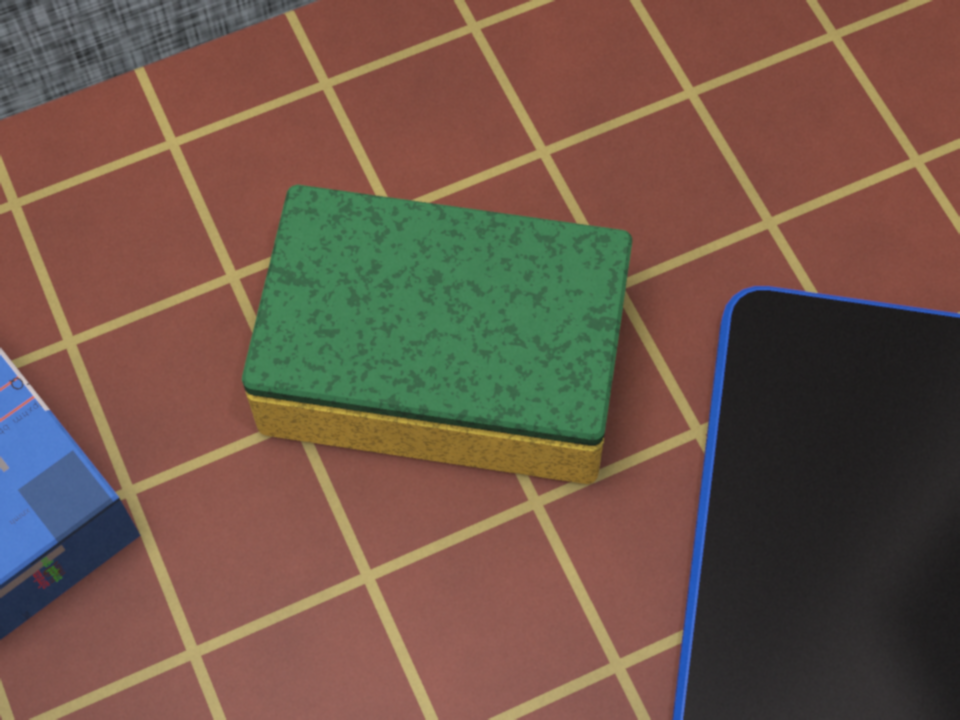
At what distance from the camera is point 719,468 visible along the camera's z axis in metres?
0.420

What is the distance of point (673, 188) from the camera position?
1.517 ft

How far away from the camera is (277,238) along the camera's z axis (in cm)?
42.1

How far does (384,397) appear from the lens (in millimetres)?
403

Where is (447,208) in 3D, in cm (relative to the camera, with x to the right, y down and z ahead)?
(-0.8, -3.7, 42.4)

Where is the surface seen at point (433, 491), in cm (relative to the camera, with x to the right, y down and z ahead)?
(-1.1, 3.2, 42.7)

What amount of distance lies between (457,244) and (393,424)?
0.153ft

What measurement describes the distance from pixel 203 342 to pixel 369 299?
0.055 meters

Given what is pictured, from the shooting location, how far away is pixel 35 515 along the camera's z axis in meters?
0.395

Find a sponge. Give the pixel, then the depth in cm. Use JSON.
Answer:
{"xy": [439, 333], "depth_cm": 41.0}

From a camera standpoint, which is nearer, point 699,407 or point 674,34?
point 699,407

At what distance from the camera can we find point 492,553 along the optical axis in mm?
420

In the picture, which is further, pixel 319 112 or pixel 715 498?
pixel 319 112

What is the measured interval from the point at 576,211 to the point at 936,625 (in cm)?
14.1

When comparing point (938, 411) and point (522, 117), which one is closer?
point (938, 411)

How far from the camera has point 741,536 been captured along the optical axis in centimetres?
41.3

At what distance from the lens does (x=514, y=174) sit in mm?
465

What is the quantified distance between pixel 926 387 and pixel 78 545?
0.208 metres
